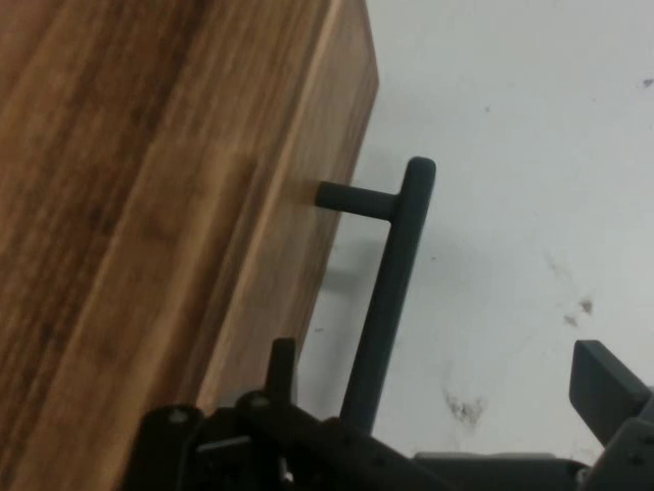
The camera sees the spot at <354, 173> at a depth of 0.382m.
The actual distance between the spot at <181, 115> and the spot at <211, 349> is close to 0.096m.
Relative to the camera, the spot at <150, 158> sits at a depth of 0.249m.
